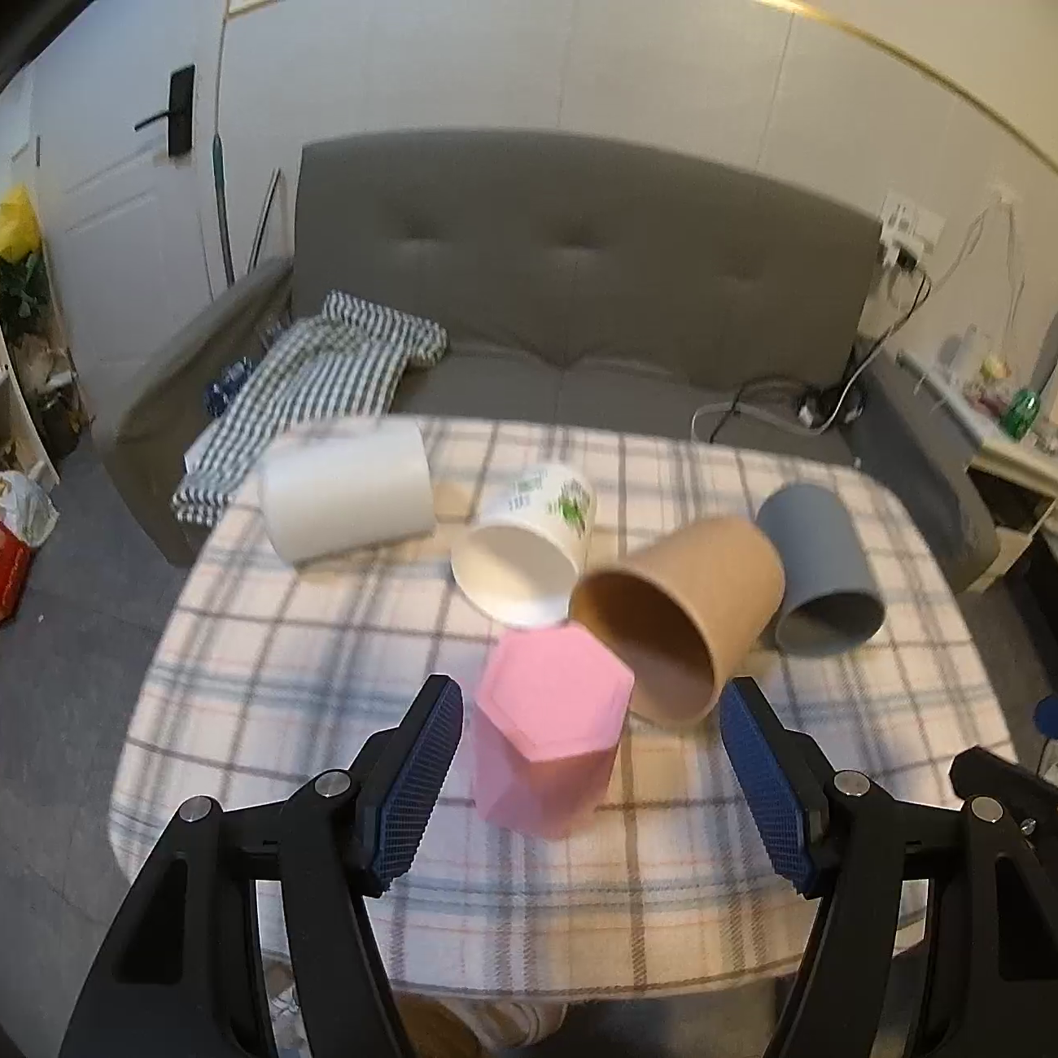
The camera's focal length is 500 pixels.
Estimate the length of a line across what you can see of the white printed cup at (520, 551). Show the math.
Real size ~ 9.6 cm
Endpoints: (496, 620), (552, 464)
Apparent size = sqrt((552 - 496)**2 + (620 - 464)**2) = 166 px
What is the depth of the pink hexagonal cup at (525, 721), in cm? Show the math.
Real size ~ 4.5 cm
Endpoints: (476, 710), (616, 744)
Apparent size = sqrt((616 - 476)**2 + (744 - 710)**2) = 144 px
Depth = focal length * real size / apparent size = 500 * 4.5 / 144 = 15.6 cm
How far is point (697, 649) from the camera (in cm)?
28.4
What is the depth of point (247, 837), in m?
0.061
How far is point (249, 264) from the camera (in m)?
0.778
